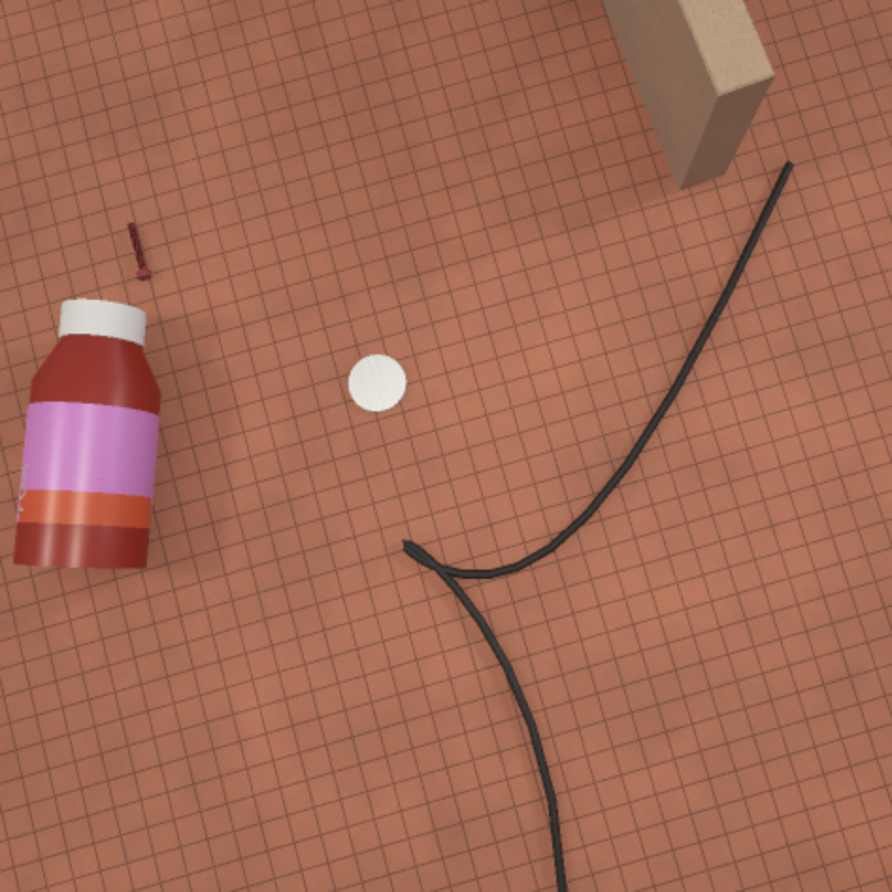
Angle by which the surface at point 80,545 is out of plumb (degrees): 67
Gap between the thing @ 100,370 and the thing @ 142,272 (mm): 19
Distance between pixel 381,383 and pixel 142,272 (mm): 107
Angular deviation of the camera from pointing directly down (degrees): 8
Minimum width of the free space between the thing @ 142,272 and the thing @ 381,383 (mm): 91
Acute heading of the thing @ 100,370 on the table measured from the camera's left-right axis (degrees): 87
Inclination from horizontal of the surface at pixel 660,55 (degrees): 90
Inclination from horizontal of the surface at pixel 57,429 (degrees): 7
